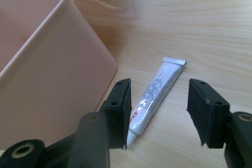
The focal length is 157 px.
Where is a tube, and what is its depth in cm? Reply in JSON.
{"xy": [155, 99], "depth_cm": 18.9}
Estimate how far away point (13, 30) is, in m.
0.276
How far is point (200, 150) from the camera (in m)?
0.168
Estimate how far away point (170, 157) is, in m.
0.173
